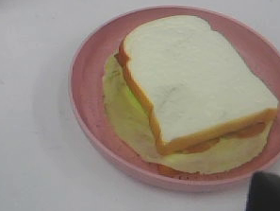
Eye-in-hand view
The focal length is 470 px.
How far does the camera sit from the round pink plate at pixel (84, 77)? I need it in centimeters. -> roughly 44.2 centimeters
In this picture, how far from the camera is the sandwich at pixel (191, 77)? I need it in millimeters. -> roughly 413 millimeters
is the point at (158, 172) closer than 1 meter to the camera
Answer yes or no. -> yes
